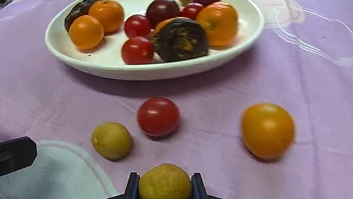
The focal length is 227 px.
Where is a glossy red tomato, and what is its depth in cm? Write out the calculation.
Pixel: (158, 117)
Edge pixels: (136, 117), (180, 117)
Size in pixels = 180 - 136 = 44 px
True size ~ 3.1 cm
Distance from the camera = focal length * true size / size in pixels = 227 * 3.1 / 44 = 16.0 cm
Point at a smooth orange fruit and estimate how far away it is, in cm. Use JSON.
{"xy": [268, 130], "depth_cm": 13.4}
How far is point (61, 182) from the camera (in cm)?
14.7
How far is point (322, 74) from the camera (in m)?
0.197
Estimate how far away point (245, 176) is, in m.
0.144
